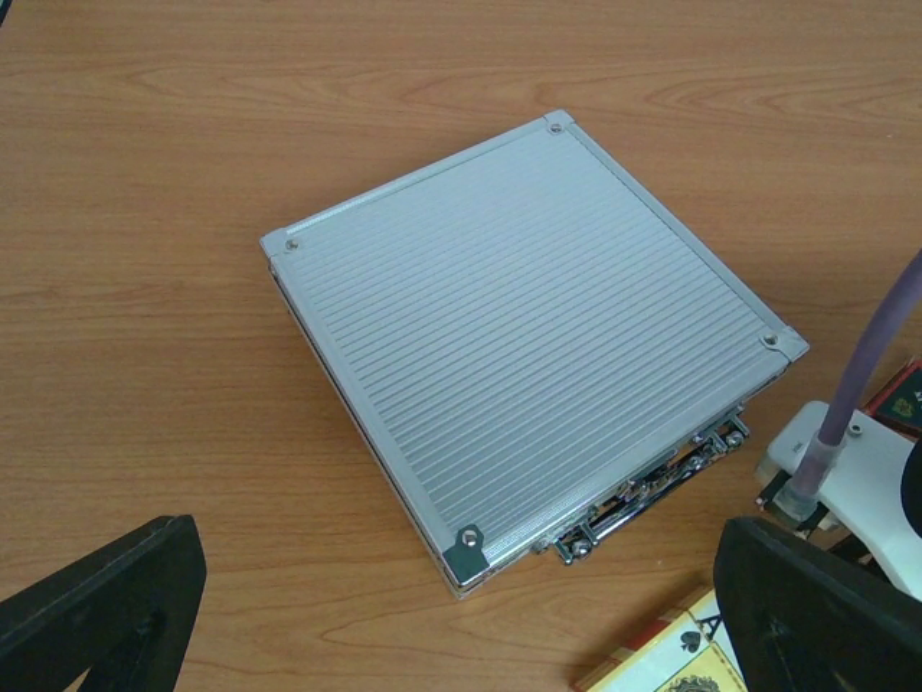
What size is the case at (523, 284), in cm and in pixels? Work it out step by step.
Real size ≈ 21.4 cm
Opposite edges: (450, 157), (651, 505)
Size in the image = √((651 - 450)² + (505 - 157)²) = 402 px
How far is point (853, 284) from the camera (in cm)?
39.3
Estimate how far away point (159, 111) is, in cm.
40.7
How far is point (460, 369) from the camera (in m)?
0.260
